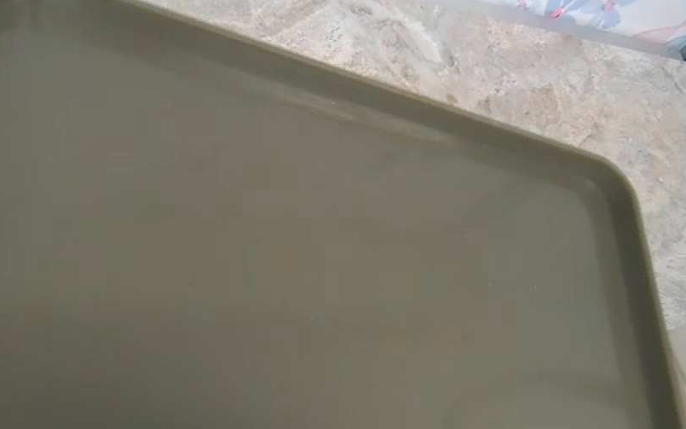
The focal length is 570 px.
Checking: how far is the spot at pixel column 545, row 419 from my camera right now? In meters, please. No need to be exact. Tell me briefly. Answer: 0.16 m from the camera.
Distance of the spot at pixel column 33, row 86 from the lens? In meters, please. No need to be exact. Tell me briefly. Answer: Approximately 0.13 m.
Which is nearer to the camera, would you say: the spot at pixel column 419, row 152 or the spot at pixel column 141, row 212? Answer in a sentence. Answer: The spot at pixel column 141, row 212 is closest.
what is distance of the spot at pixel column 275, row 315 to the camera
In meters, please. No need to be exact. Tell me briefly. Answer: Somewhere near 0.13 m.
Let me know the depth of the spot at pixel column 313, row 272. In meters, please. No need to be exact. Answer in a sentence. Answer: The depth is 0.15 m.
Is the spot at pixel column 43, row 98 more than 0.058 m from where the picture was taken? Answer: Yes
